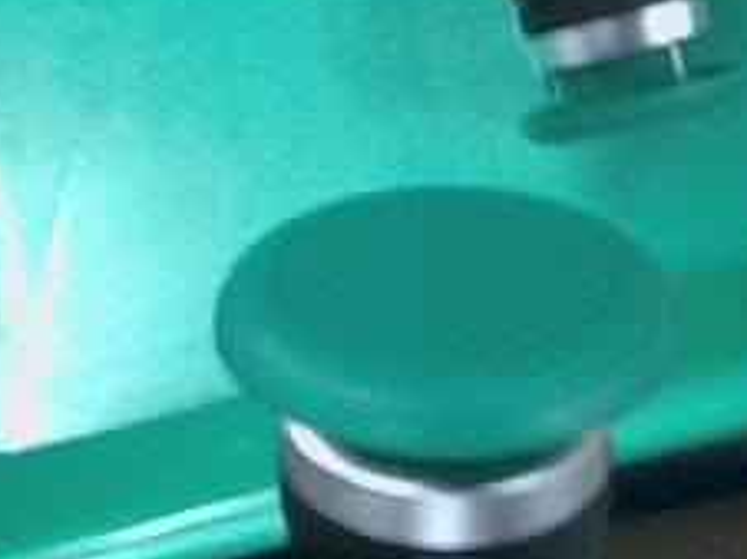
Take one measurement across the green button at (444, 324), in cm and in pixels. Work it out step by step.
Real size ≈ 4.1 cm
Edge pixels: (216, 324), (669, 324)
Apparent size = 669 − 216 = 453 px
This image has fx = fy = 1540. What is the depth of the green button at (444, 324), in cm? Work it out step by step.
Distance from the camera = focal length × real size ÷ apparent size = 1540 × 4.1 ÷ 453 = 13.9 cm
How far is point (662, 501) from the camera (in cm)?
29.2
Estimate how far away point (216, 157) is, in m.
0.277
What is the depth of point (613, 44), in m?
0.238
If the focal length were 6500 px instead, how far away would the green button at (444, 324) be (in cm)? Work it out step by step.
Distance from the camera = focal length × real size ÷ apparent size = 6500 × 4.1 ÷ 453 = 58.8 cm
